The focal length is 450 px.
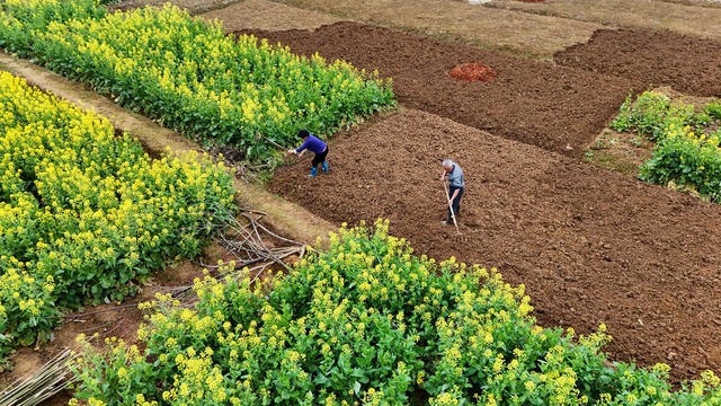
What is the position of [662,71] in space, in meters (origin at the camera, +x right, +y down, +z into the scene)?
(9.82, -4.26, 14.50)

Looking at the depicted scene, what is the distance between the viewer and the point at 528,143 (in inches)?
453

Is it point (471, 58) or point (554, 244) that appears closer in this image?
point (554, 244)

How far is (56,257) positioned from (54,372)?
6.30ft

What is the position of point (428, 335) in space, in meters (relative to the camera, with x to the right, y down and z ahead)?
(0.93, 1.81, 6.11)

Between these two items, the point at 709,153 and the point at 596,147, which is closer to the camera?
the point at 709,153

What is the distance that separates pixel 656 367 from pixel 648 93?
389 inches

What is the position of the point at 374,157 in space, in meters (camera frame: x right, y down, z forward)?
(0.34, -1.12, 10.95)

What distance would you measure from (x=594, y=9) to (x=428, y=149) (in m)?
15.1

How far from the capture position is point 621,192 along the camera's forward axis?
9.58 metres

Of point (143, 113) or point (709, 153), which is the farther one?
point (143, 113)

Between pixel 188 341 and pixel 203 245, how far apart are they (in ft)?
8.94

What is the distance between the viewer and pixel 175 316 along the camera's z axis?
6.30m

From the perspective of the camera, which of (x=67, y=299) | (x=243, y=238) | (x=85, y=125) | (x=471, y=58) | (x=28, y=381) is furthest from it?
(x=471, y=58)

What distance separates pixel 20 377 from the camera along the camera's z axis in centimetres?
630

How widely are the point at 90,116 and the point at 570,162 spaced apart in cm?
1164

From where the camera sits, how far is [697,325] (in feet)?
22.4

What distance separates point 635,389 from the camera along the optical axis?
513cm

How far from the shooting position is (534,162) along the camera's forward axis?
10.6m

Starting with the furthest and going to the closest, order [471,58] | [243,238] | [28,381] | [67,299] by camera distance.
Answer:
[471,58] > [243,238] > [67,299] > [28,381]

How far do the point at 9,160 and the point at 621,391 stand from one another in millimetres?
11616

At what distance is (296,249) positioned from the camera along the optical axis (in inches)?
328

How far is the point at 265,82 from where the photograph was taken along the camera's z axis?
13.3 meters
